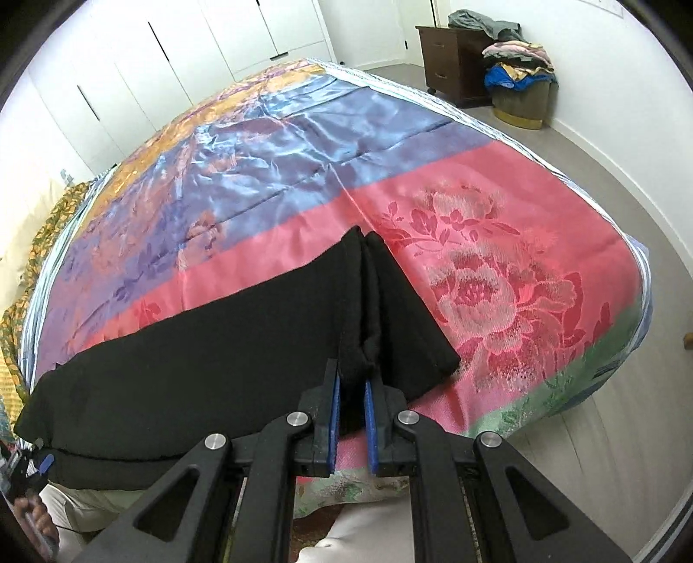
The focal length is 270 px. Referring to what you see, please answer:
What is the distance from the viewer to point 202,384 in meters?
0.182

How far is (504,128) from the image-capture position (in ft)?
3.283

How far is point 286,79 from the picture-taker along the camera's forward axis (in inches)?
26.67

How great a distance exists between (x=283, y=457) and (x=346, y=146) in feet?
1.093

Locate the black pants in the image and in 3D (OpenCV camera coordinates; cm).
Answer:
[207, 359], at (-11.9, 5.3, 19.2)

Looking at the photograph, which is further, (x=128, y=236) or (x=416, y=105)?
(x=128, y=236)

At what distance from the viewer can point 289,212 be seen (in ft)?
0.863

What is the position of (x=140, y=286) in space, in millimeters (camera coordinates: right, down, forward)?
(-313, -14, 299)

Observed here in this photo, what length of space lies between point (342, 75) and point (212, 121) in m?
0.436

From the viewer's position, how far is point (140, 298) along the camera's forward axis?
28.3 cm

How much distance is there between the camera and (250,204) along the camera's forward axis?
295mm

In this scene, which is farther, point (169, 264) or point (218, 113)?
point (218, 113)

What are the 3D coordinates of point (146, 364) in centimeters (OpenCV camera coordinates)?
(-21.2, 7.1, 20.5)

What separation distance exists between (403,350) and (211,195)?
36.6 centimetres

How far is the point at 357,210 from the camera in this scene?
0.768ft

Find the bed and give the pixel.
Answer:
(498,225)

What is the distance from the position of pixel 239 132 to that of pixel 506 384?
0.621 m

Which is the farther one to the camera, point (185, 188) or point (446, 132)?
point (185, 188)

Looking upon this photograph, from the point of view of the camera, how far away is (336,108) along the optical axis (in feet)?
1.246
